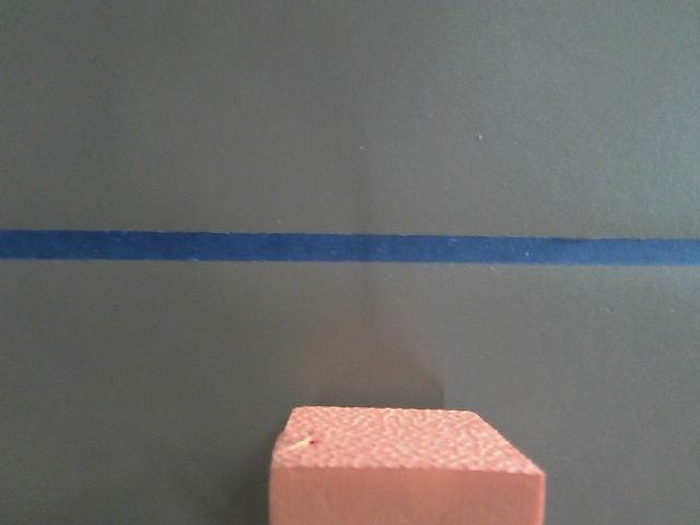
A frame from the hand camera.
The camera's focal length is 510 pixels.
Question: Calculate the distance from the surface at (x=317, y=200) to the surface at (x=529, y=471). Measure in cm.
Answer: Looks like 10.9 centimetres.

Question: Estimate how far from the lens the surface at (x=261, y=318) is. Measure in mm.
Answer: I'd say 177 millimetres.

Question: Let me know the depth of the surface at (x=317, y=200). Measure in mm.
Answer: 181 millimetres or so.

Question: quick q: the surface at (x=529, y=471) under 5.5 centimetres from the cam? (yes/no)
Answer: No

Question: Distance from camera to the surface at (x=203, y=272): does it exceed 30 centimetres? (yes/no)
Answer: No

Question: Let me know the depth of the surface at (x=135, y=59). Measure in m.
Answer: The depth is 0.179 metres.

